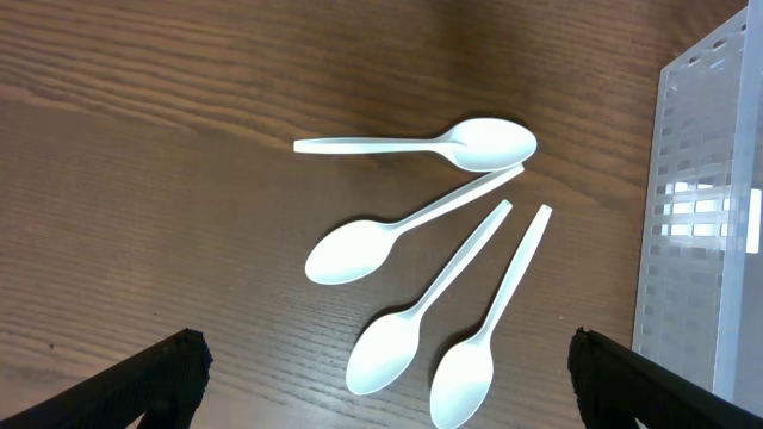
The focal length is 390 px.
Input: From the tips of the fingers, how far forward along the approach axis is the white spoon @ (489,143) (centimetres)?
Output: 19.4 centimetres
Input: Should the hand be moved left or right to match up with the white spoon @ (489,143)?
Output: Right
